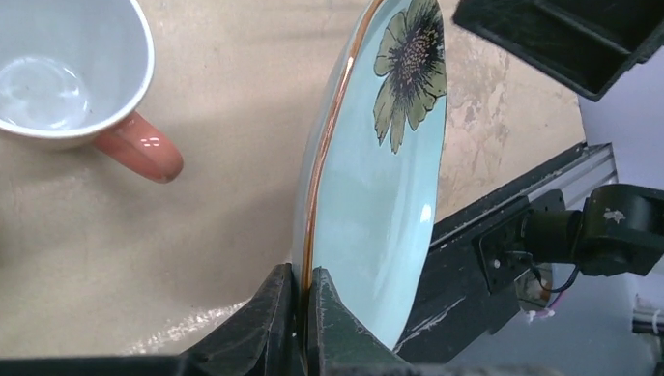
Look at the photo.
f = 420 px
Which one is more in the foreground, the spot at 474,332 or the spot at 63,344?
The spot at 63,344.
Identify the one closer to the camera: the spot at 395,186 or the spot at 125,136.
The spot at 125,136.
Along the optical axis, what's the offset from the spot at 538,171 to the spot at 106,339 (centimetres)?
-31.4 centimeters.
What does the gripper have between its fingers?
A pale blue plate with a flower design
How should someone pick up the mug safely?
By its handle, keeping it upright
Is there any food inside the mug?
No
